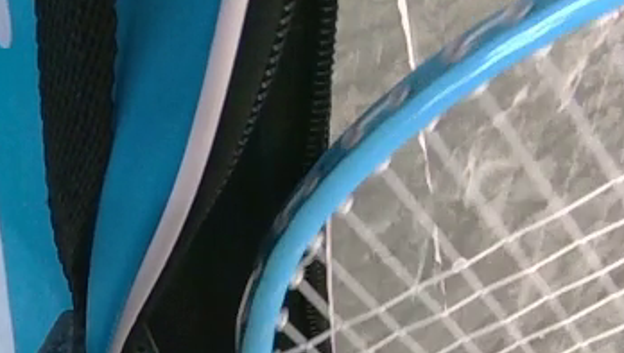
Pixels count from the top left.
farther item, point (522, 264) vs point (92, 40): Point (522, 264).
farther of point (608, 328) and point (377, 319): Point (608, 328).
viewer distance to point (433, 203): 0.299 metres.
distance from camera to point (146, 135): 0.109 metres.
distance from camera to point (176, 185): 0.102 metres.
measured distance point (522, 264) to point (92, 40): 0.248 metres.
